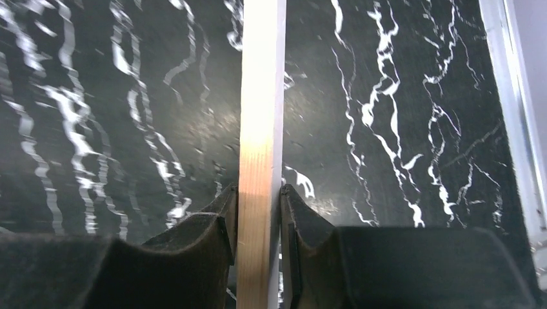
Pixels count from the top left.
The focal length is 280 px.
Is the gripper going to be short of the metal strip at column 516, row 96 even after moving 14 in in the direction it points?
No
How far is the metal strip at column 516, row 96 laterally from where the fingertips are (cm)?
Around 26.2 cm right.
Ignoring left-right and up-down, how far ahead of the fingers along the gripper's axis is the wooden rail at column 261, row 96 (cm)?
Estimated 1.6 cm.
